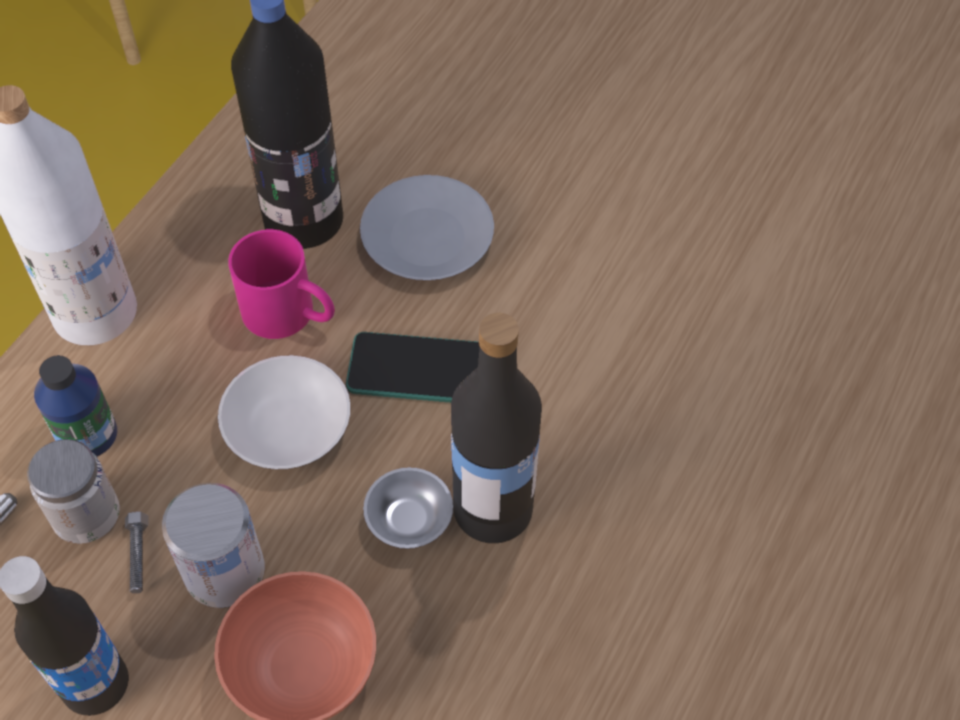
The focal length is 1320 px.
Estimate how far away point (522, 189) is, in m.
1.470
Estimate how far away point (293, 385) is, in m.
1.319
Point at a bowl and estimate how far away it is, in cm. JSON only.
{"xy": [408, 507], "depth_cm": 125.1}
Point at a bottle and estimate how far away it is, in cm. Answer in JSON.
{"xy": [288, 125], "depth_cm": 126.3}
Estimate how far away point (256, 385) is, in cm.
131.1
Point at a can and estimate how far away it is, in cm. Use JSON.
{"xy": [213, 543], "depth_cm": 111.4}
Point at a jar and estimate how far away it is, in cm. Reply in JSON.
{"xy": [73, 491], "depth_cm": 115.7}
